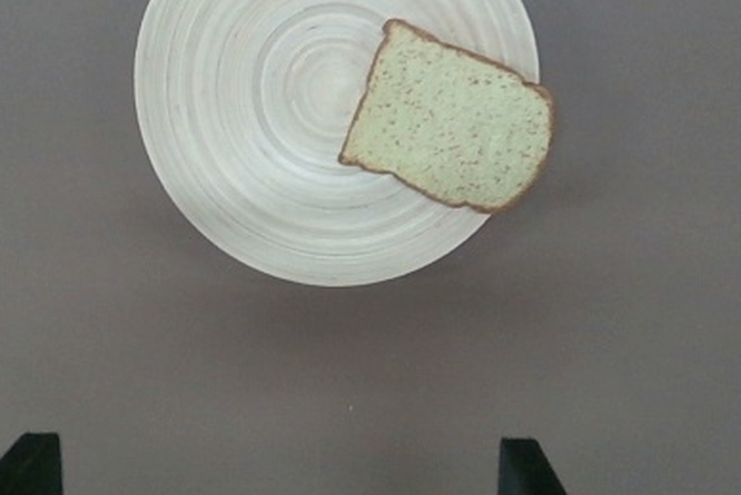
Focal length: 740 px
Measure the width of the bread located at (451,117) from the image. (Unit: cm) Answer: ~13.8 cm
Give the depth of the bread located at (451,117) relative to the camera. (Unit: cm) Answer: ~53.5 cm
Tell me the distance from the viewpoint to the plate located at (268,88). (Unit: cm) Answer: ~57.6 cm
